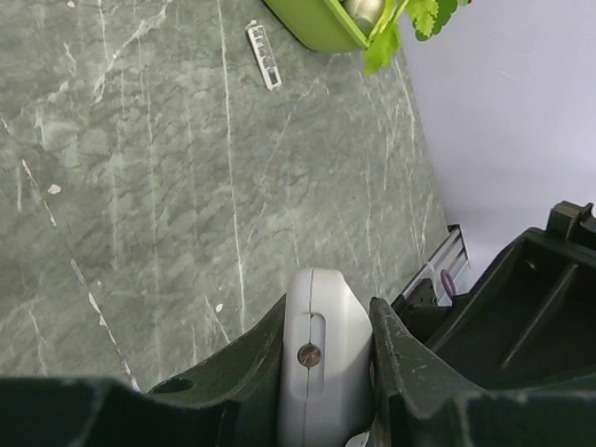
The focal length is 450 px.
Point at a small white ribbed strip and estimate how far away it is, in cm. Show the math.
Location: (264, 55)
Opposite edges: (252, 21), (274, 87)
Apparent span = sqrt((274 - 252)^2 + (87 - 21)^2) = 70 px
Real span: about 6.3 cm
Depth = focal length * real span / apparent span = 450 * 6.3 / 70 = 40.5 cm
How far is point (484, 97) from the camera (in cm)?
71.8
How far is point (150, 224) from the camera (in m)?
0.31
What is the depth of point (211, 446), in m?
0.06
